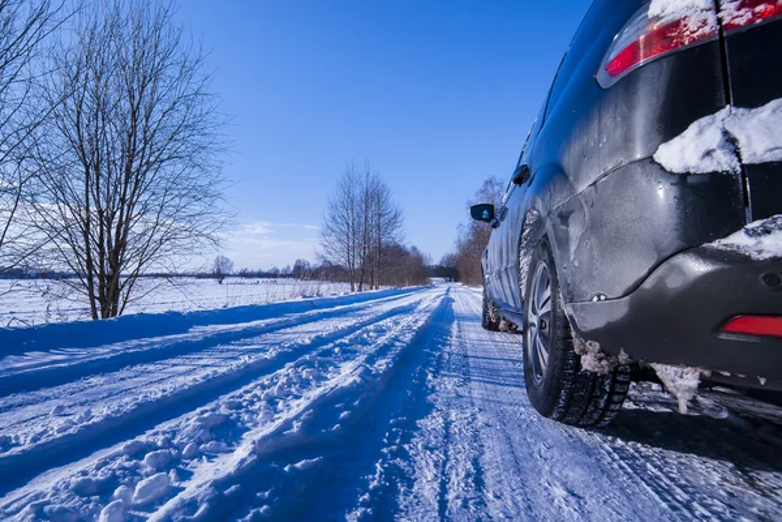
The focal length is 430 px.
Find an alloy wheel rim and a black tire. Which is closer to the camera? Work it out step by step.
Alloy wheel rim: pixel (538, 322), depth ≈ 169.6 cm
Black tire: pixel (561, 356), depth ≈ 141.1 cm
Depths: 141.1 < 169.6
Closer to the camera: black tire
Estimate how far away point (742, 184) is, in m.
0.895
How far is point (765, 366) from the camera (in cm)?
88.8
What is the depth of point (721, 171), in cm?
91.3
